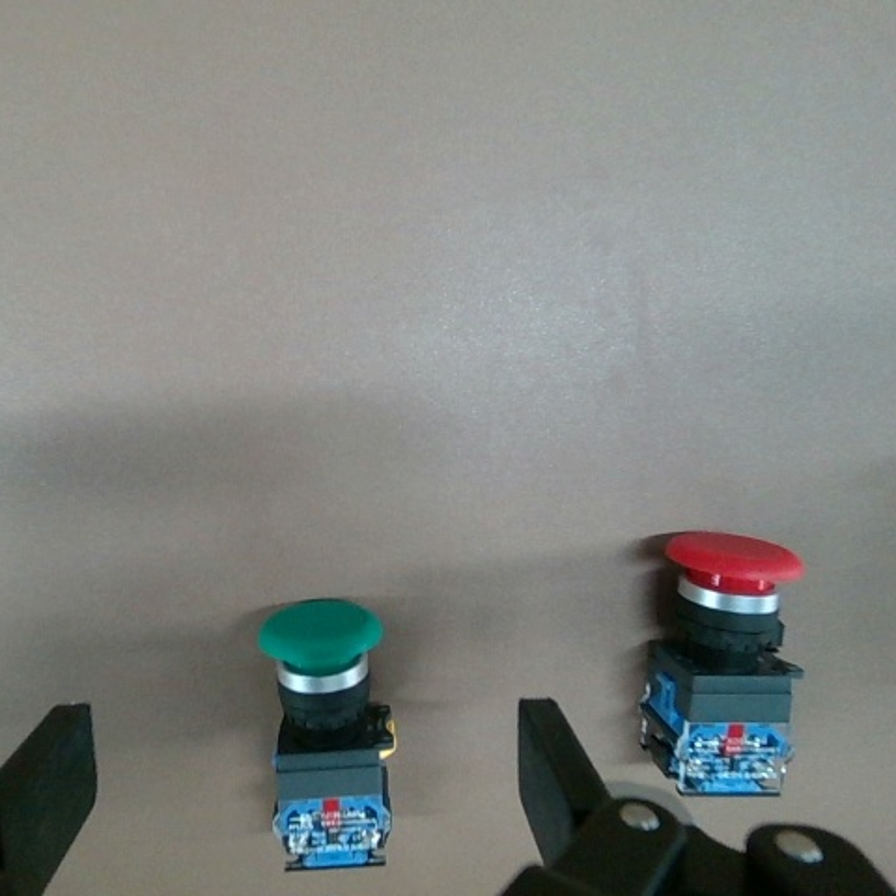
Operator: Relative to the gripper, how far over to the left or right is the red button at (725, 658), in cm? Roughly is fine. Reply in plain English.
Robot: The sideways correction needed to align the end effector with the red button at (725, 658) is 13cm right.
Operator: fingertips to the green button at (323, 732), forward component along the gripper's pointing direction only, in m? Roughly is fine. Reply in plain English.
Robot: Only counting the approach direction, the green button at (323, 732) is forward of the fingertip plane by 0.05m.
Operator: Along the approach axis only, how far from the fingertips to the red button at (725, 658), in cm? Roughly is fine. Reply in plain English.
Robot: Looking down the gripper's axis, the fingertips are behind the red button at (725, 658) by 5cm.
